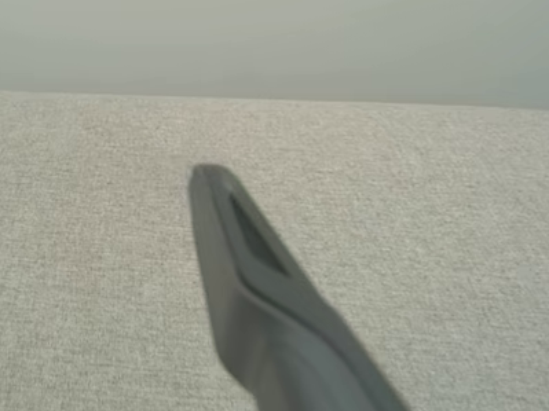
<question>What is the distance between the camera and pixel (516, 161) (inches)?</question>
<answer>Approximately 18.0 inches.</answer>
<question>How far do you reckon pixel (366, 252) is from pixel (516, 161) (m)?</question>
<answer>The distance is about 0.145 meters.</answer>
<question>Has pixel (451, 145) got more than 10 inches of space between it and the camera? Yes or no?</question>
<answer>Yes.</answer>
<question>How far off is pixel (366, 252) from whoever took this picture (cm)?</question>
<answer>About 35.8 centimeters from the camera.</answer>
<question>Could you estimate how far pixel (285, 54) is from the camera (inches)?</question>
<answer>It's 26.1 inches away.</answer>
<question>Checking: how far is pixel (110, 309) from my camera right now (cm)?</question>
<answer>It's roughly 29.2 centimeters from the lens.</answer>
